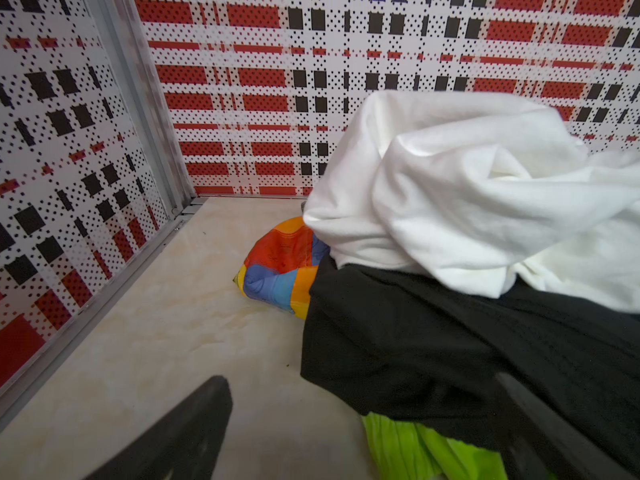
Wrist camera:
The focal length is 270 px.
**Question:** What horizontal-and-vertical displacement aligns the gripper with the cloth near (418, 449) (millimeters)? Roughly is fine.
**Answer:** The alignment correction needed for the cloth near (418, 449) in the end effector's frame is 38 millimeters to the right and 92 millimeters down.

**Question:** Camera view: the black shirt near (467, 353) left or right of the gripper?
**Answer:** Relative to the end effector, the black shirt near (467, 353) falls on the right.

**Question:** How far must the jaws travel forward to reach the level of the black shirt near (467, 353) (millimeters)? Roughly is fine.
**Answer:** Moving straight along its axis, the tool tip reaches the level of the black shirt near (467, 353) after 30 millimeters.

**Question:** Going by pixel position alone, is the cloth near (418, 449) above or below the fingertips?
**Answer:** In the picture, the cloth near (418, 449) is below the fingertips.

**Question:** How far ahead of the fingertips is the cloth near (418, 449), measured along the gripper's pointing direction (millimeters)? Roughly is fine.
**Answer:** To be level with the cloth near (418, 449), the gripper must still advance 29 millimeters.

